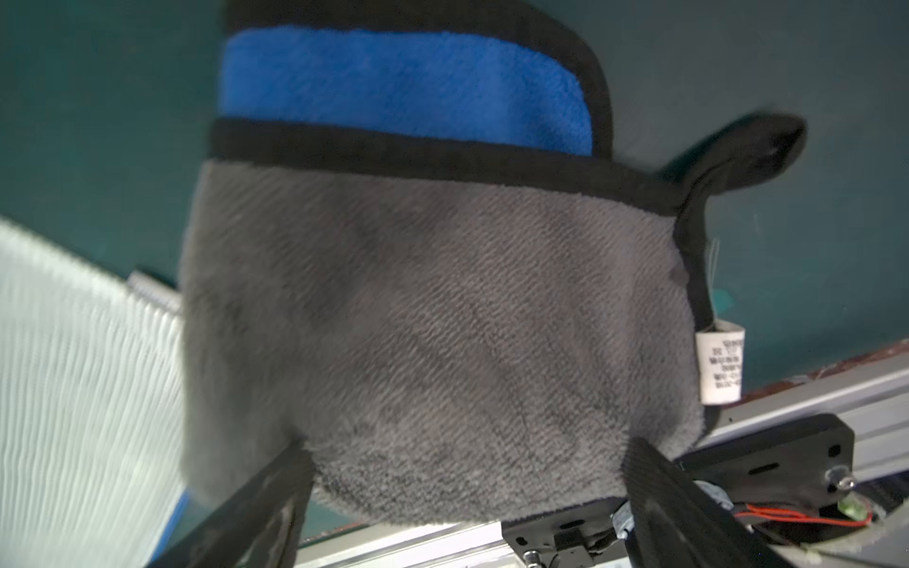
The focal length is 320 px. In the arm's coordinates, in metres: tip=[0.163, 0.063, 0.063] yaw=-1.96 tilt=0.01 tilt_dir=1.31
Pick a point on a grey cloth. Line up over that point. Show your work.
Grey cloth: at (452, 330)
Going straight down, the gripper lands at: (472, 458)
Offset right in the image ≈ -0.006 m
Offset up in the image ≈ 0.032 m
Image right, in the arm's axes = (cos(yaw), sin(yaw)) = (cos(-1.96), sin(-1.96)) = (-0.379, -0.925)
Image up, in the arm's axes = (-sin(yaw), cos(yaw)) = (0.925, -0.379)
Move = offset right × image right + offset up × image up = -0.006 × (-0.379, -0.925) + 0.032 × (0.925, -0.379) = (0.032, -0.007) m
New position = tip + move = (0.163, 0.063) + (0.032, -0.007) = (0.195, 0.056) m
Distance to move = √(0.032² + (-0.007)²) = 0.033 m
Lined up before moving (within 0.02 m)? 0.033 ≥ 0.02, so no
